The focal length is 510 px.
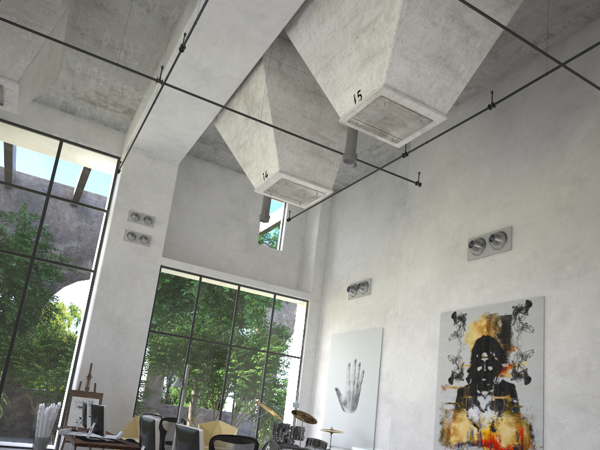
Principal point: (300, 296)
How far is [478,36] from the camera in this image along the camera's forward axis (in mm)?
7108

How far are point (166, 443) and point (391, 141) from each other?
662 cm

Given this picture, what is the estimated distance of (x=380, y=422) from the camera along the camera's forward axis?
12.2 meters

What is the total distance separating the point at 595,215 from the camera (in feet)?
26.2

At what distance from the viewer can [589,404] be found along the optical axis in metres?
7.46

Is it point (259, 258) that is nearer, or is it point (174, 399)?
point (259, 258)

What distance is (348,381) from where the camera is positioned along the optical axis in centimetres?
1361

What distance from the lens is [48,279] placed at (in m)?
27.4

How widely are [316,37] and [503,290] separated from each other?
5388mm

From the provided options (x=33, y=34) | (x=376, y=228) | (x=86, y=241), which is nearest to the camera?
(x=33, y=34)

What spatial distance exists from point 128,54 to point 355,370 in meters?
9.10

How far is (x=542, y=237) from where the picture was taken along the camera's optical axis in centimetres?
876

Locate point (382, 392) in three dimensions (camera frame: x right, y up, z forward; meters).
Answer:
(1.98, -2.30, 12.32)

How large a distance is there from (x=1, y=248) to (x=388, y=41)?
24.4 meters

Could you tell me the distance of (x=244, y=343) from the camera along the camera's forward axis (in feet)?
110

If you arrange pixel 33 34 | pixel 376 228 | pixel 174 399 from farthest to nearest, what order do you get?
1. pixel 174 399
2. pixel 376 228
3. pixel 33 34

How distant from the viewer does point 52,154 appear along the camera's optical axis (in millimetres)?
26828

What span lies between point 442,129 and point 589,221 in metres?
4.70

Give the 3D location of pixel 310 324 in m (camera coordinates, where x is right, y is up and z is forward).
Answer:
(0.31, -0.83, 15.43)

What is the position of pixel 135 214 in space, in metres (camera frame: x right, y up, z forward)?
(-4.24, 2.12, 13.22)

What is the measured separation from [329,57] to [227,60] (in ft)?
8.45

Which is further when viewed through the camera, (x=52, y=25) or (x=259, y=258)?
(x=259, y=258)

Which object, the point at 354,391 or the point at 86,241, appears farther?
the point at 86,241
